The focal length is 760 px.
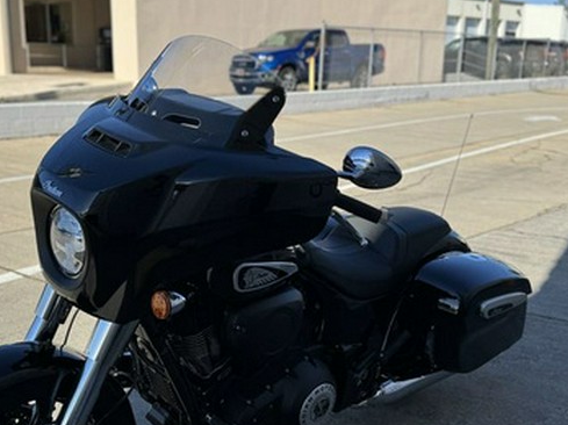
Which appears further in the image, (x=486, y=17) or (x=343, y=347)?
(x=486, y=17)

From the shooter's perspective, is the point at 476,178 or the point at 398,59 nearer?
the point at 476,178

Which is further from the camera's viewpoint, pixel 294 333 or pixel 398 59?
pixel 398 59

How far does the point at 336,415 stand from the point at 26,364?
1738mm

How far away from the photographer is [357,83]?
22.6 m

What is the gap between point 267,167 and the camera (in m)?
2.35

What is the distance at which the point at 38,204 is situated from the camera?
7.41 feet

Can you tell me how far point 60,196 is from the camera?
2.14 metres

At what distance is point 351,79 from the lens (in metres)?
22.1

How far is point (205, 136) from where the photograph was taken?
231cm

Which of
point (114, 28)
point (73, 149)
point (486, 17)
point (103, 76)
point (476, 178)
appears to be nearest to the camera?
point (73, 149)

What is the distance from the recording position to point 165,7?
73.0 ft

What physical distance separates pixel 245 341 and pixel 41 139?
1118 centimetres

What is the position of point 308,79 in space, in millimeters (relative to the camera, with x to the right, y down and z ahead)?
(654, -3653, 21223)

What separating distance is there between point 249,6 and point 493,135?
11.9 meters

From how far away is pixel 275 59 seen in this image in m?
20.6

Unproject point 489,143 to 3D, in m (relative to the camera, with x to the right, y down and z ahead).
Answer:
(3.65, -1.22, 13.85)

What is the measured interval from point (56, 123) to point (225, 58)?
436 inches

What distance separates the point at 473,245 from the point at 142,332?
4743mm

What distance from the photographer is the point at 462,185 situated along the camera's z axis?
32.2ft

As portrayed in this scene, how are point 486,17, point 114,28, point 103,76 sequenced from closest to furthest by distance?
point 114,28 < point 103,76 < point 486,17

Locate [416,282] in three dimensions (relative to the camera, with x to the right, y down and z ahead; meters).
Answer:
(0.59, 0.32, 3.43)

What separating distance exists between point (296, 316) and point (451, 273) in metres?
1.05
